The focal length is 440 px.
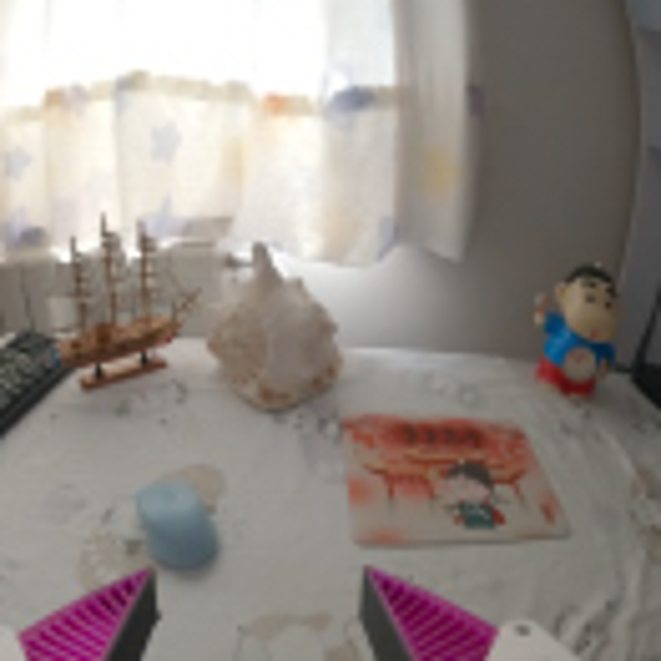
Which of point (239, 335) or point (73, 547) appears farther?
point (239, 335)

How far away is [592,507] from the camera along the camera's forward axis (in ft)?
1.460

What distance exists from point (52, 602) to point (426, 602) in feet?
1.062

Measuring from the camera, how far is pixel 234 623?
11.22 inches

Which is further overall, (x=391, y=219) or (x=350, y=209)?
(x=391, y=219)

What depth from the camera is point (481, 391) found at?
0.651m

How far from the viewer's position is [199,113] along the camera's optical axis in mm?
733

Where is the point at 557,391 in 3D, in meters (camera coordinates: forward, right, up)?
(0.677, 0.391, -0.085)

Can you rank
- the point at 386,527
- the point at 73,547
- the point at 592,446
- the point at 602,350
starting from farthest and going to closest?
the point at 602,350 > the point at 592,446 > the point at 386,527 > the point at 73,547

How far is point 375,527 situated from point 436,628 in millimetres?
316

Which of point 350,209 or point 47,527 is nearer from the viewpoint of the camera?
point 47,527

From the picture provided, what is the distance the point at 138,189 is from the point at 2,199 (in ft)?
1.076

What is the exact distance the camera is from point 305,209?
2.497 ft

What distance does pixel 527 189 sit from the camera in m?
0.830

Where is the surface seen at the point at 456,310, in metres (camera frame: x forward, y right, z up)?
(0.943, 0.277, 0.051)

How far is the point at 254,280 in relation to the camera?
1.860ft

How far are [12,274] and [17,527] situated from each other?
0.636 meters

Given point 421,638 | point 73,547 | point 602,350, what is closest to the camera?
point 421,638

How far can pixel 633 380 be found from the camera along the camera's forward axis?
758 mm

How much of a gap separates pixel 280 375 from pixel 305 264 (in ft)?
1.276

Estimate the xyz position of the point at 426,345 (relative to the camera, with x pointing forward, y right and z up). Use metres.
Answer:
(0.976, 0.215, -0.028)

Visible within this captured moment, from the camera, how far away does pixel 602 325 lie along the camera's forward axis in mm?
591

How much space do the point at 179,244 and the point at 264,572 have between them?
644 mm
